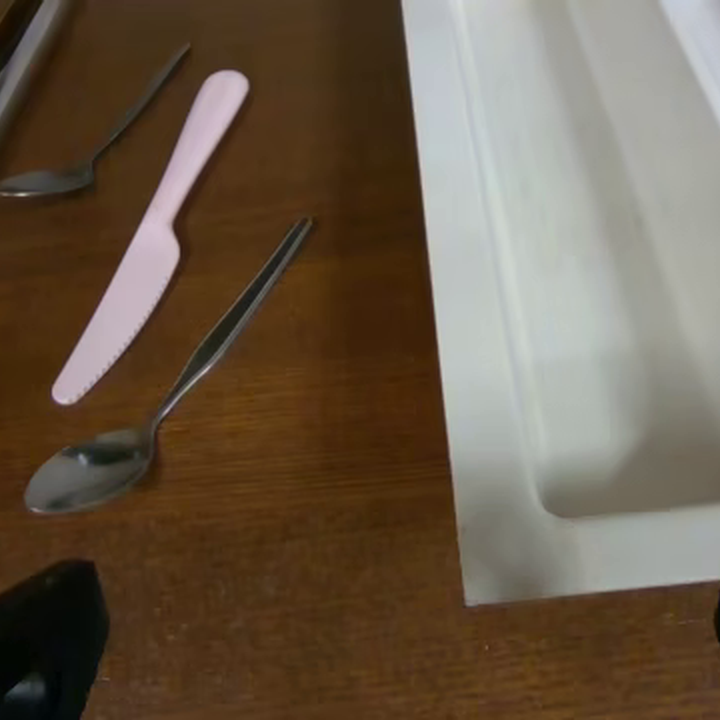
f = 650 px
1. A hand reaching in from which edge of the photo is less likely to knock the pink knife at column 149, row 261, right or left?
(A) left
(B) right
B
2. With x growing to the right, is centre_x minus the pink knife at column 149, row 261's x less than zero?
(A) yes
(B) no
B
